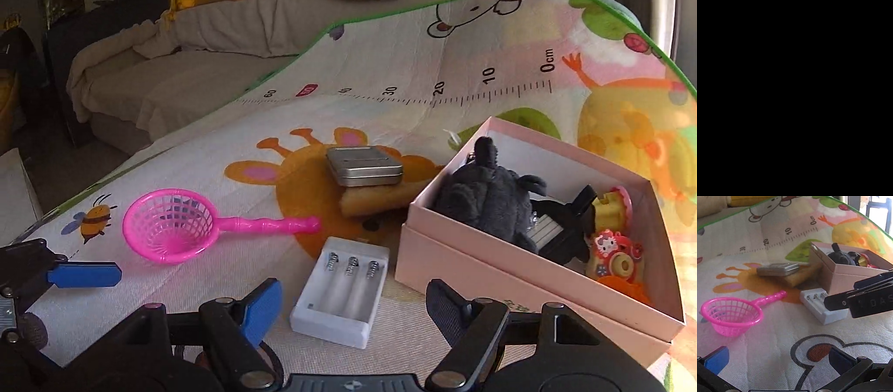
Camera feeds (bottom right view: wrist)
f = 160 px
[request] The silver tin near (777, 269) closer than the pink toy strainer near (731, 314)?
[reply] No.
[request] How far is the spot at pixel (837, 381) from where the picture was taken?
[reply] 6.7 cm.
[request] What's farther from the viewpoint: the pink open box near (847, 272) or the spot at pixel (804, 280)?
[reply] The spot at pixel (804, 280).
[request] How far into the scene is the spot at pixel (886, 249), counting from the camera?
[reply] 51.3 cm.
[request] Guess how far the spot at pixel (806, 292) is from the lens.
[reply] 27.2 cm.
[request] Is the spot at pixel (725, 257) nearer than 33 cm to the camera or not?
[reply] No.
